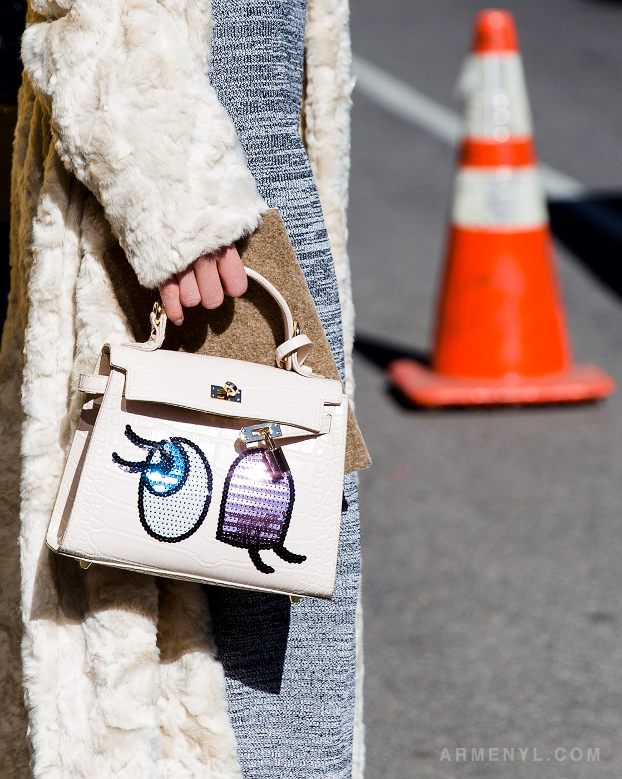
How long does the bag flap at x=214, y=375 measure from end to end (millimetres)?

188 millimetres

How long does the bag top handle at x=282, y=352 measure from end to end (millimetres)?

136 millimetres

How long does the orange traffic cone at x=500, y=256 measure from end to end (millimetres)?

754 millimetres

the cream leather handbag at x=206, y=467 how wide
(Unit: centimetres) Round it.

26 centimetres

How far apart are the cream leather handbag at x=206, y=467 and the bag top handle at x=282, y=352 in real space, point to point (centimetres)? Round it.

12 centimetres

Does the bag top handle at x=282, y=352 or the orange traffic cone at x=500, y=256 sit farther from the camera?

The orange traffic cone

